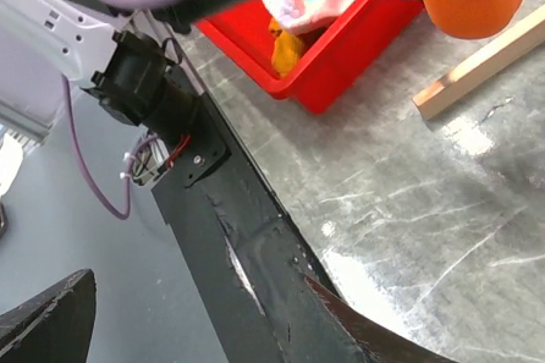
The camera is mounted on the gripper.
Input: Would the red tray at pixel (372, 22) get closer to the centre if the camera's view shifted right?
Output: yes
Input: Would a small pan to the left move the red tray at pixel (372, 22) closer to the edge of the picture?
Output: yes
